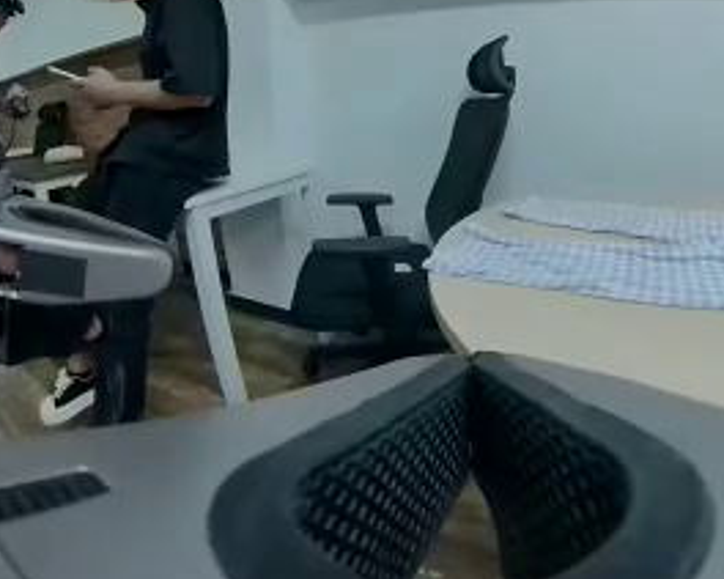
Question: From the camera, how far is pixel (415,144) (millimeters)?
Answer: 1529 millimeters

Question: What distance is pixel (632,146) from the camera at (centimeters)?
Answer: 112.9 centimeters

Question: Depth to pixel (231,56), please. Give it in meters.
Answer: 1.627 meters

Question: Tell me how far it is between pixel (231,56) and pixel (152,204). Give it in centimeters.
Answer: 93.8 centimeters

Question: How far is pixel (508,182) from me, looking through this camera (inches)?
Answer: 55.3 inches

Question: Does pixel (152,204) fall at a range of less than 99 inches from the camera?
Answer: yes

